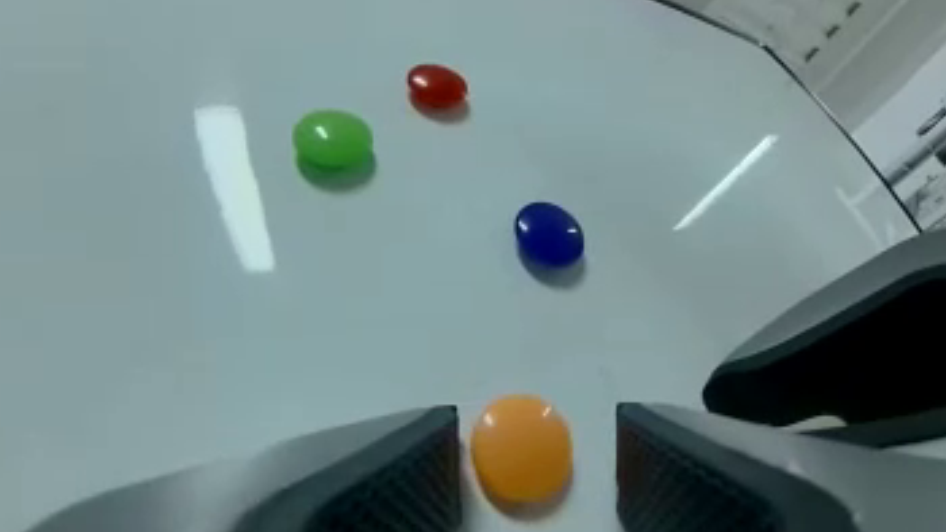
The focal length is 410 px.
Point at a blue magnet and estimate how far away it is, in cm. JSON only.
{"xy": [544, 236], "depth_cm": 14.5}
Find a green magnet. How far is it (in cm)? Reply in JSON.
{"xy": [333, 144], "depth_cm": 13.3}
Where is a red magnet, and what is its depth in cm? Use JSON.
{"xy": [436, 87], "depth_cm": 17.5}
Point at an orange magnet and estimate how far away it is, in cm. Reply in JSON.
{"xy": [523, 455], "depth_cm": 11.0}
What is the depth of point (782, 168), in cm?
31.1
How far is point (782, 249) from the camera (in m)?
0.231
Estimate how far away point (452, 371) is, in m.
0.114
